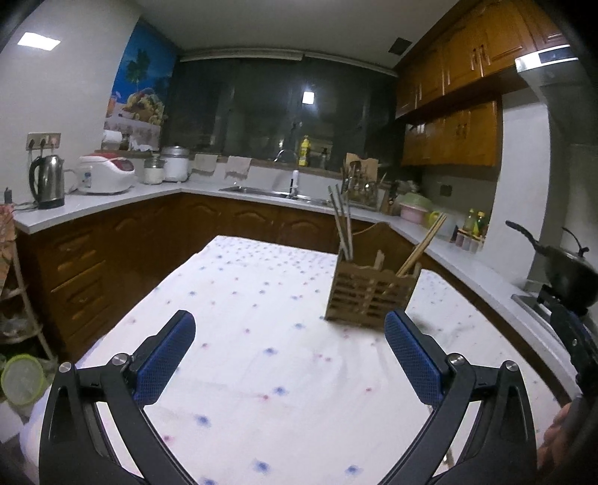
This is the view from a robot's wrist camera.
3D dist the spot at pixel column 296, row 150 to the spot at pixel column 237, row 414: 2.1 m
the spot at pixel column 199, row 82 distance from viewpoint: 1.8 m
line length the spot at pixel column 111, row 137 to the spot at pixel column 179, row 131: 0.9 m
